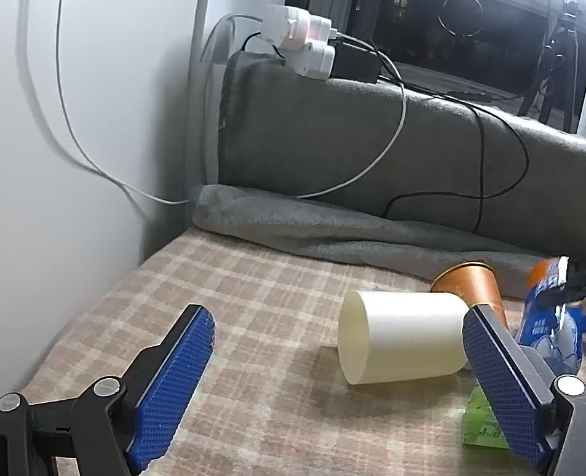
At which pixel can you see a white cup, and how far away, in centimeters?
(401, 337), 25.2 centimeters

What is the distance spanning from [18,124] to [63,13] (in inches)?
3.78

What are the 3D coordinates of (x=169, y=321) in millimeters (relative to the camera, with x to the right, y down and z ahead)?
(-110, 75, 317)

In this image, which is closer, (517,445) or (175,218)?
(517,445)

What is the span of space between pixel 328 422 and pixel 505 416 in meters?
0.194

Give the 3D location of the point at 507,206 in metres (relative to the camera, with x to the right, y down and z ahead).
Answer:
(0.256, -0.034, 0.401)

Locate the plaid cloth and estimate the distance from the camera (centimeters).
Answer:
(248,414), 24.7 centimeters

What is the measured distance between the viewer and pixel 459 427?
9.71 inches

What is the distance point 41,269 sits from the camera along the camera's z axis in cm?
29.0

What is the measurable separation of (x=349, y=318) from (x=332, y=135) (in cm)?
22.8

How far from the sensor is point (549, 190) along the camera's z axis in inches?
14.82

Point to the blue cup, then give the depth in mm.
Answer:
(549,327), 259 mm

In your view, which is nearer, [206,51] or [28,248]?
[28,248]

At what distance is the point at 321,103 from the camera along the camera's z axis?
415 mm

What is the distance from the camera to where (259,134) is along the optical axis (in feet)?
1.485

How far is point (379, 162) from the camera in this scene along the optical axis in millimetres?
426

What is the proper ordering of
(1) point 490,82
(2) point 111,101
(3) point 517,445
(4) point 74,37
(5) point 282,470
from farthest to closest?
(1) point 490,82, (2) point 111,101, (4) point 74,37, (5) point 282,470, (3) point 517,445

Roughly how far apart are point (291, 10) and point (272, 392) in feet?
1.237

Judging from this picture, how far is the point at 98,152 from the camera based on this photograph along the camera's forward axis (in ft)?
1.100

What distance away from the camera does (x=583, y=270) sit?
8.54 inches
